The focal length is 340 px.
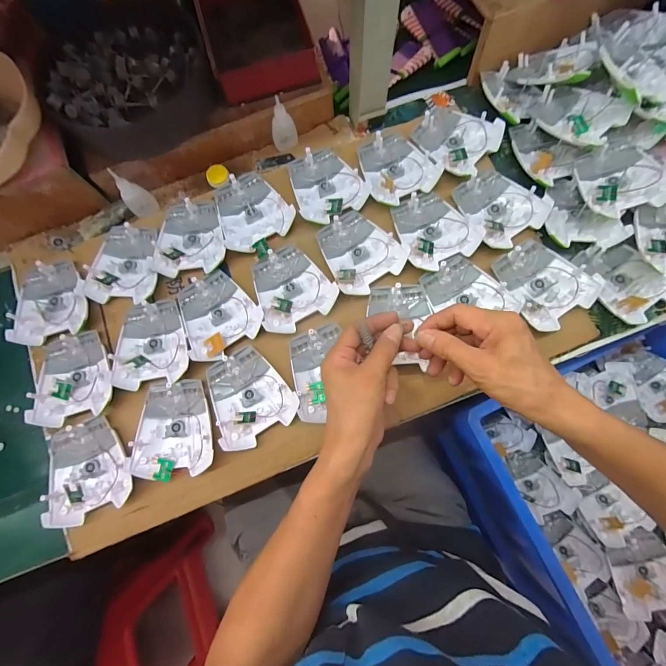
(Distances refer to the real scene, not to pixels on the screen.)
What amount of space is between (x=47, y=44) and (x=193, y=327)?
43.9cm

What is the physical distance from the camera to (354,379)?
311mm

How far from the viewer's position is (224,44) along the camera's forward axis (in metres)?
0.455

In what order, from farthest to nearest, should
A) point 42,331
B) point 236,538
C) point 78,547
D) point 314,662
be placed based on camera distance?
point 236,538 > point 42,331 > point 78,547 > point 314,662

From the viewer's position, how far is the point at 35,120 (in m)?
0.408

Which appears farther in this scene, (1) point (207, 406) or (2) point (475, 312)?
(1) point (207, 406)

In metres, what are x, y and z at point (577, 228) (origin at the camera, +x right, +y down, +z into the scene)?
(0.322, -0.138, 0.445)

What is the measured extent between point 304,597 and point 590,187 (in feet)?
1.852

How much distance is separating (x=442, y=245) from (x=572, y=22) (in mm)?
396

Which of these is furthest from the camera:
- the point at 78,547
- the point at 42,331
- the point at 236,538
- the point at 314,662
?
the point at 236,538

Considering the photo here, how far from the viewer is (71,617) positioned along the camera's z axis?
0.687 metres

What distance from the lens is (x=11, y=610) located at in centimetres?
62.9

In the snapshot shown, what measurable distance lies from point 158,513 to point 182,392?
5.60 inches

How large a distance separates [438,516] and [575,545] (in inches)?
9.83

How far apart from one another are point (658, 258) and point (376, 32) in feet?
1.401

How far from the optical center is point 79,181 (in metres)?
0.443

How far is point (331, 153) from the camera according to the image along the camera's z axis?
18.93 inches

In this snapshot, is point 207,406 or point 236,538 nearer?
point 207,406

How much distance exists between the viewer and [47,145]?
0.418m

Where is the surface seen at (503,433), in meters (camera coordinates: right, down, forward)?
(0.291, 0.171, 0.577)

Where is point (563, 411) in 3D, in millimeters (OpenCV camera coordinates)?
(184, 63, 271)

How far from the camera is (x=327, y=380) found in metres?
0.325
